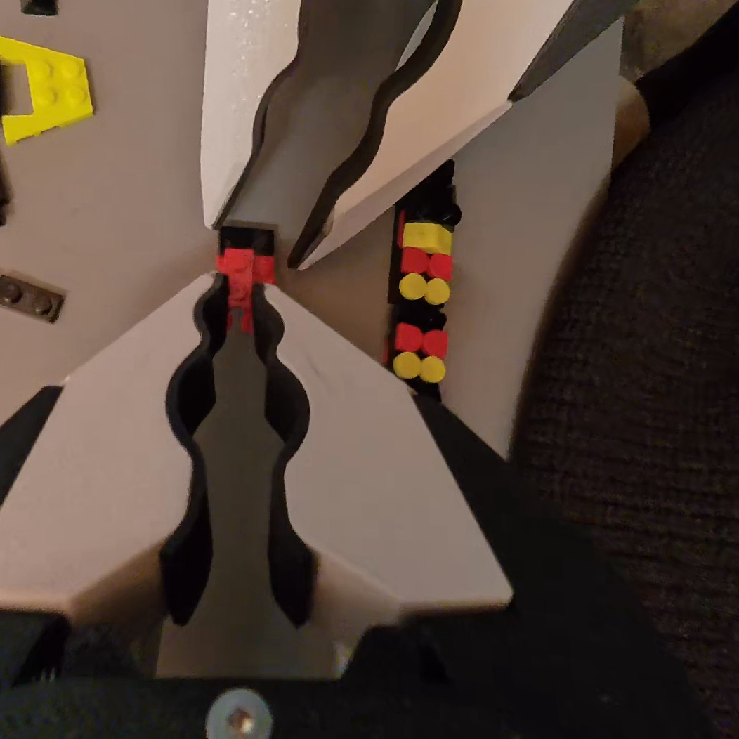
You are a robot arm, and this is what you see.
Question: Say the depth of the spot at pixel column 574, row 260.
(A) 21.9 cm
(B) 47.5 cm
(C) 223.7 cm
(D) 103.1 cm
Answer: A

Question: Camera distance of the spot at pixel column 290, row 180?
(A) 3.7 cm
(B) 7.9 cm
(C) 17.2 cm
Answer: C

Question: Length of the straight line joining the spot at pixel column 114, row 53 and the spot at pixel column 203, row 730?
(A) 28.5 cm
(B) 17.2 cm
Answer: B

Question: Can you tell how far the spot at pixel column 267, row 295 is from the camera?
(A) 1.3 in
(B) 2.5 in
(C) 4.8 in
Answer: C

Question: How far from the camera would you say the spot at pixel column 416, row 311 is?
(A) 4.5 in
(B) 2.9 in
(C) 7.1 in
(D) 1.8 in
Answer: C

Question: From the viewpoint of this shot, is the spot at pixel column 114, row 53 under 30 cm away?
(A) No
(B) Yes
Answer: B

